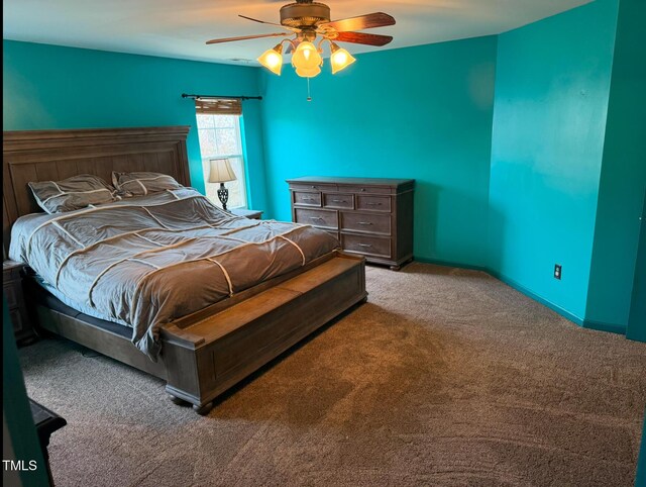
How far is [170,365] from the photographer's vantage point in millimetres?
2559

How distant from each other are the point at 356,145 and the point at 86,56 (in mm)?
2841

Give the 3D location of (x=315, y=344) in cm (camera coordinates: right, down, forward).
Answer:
(-5, 72, 322)

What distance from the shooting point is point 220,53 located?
451 centimetres

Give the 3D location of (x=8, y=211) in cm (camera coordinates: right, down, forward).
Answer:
(-245, -25, 348)

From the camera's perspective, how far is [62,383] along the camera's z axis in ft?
9.33

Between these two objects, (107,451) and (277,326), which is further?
(277,326)

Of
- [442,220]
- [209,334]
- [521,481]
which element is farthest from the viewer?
[442,220]

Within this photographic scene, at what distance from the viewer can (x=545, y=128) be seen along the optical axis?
3.65 metres

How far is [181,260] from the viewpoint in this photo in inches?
113

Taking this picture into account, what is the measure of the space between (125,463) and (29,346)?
5.70 ft

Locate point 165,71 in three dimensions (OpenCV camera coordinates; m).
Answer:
(-1.65, -1.79, 4.66)

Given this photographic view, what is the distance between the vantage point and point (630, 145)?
9.76 feet

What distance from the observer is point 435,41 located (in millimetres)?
4383

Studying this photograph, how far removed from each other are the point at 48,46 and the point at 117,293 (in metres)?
2.50

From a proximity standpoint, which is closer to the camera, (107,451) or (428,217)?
(107,451)

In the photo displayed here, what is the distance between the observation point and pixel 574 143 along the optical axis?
3.34 meters

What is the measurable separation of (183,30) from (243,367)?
257cm

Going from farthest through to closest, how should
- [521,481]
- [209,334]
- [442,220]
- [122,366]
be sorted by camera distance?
[442,220]
[122,366]
[209,334]
[521,481]

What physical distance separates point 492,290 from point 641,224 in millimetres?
1397

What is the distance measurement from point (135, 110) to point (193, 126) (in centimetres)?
71

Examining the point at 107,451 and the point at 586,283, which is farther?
the point at 586,283

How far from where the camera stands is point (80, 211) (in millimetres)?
3467
